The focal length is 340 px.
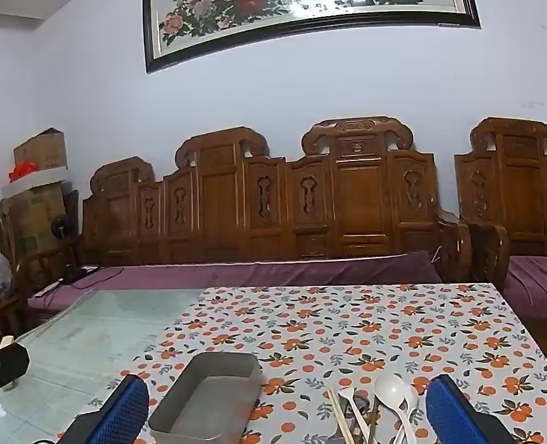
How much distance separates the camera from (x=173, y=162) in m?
1.901

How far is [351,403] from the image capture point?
43.9 centimetres

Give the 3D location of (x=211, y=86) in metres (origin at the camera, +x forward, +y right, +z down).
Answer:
(1.759, -0.339, -0.755)

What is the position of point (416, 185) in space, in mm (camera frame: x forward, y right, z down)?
(1470, 645, -187)

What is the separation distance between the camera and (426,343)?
0.588 m

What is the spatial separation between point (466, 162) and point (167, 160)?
157.5cm

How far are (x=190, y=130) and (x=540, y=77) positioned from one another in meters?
1.896

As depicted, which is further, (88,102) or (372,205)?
(88,102)

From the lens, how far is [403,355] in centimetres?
56.4

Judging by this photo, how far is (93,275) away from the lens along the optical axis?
182.1cm

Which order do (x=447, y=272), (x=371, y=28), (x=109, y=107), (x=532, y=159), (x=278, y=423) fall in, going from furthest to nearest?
(x=109, y=107) > (x=371, y=28) > (x=532, y=159) > (x=447, y=272) > (x=278, y=423)

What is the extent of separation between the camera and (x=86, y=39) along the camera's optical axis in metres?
1.930

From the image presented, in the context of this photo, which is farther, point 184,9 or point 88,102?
point 88,102

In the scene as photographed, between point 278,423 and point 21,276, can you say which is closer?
point 278,423

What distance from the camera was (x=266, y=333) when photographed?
0.723m

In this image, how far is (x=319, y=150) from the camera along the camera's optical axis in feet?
5.347

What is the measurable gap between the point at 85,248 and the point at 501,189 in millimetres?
2444

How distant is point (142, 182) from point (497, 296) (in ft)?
6.104

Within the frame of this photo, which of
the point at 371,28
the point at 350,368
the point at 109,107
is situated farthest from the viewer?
the point at 109,107

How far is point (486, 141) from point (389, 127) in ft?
1.564

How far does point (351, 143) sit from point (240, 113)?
1.953ft

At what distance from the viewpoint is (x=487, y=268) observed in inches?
39.17

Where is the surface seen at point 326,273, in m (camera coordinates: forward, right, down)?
(1.360, 0.213, 0.208)
